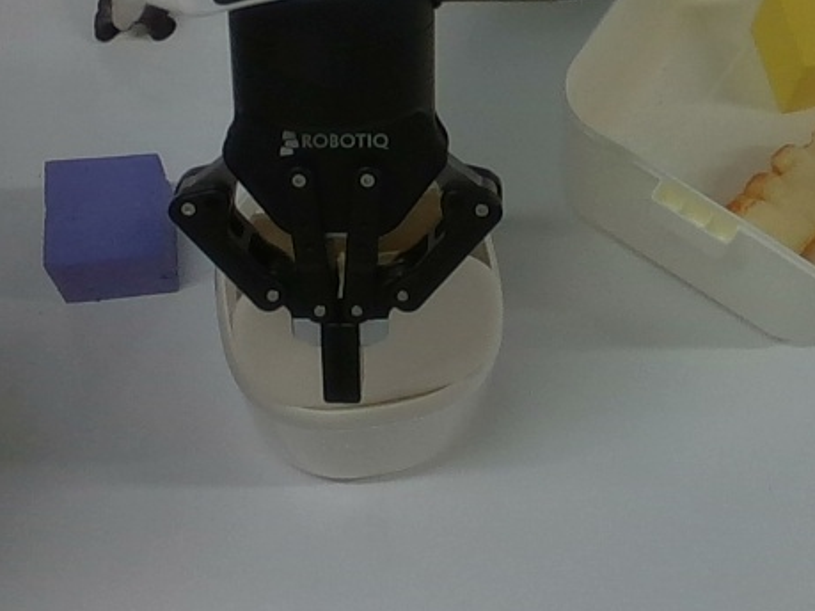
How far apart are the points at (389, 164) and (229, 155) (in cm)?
5.9
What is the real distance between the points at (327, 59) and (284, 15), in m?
0.02
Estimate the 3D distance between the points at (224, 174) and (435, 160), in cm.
8.0
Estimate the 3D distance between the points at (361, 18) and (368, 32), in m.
0.006
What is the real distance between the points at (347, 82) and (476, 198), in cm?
7.5
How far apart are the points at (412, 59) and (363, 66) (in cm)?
2.1
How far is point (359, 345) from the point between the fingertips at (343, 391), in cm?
2.7
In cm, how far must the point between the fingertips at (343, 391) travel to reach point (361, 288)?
5.6
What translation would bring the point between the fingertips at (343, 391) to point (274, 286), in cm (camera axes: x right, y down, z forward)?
-2.4, -4.5, -3.2
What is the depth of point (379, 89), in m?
0.55
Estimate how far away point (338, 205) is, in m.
0.59
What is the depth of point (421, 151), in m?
0.58
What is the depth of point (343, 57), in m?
0.54
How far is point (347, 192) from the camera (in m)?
0.59
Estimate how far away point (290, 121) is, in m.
0.55
